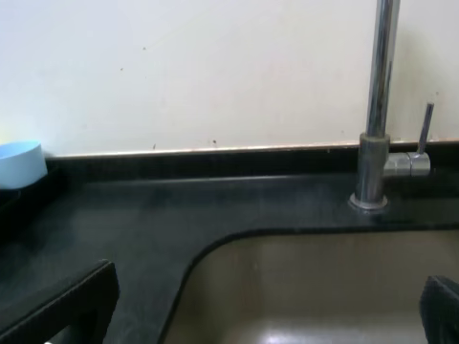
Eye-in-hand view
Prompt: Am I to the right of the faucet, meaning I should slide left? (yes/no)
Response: no

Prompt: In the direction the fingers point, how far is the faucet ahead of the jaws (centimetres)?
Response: 27.9

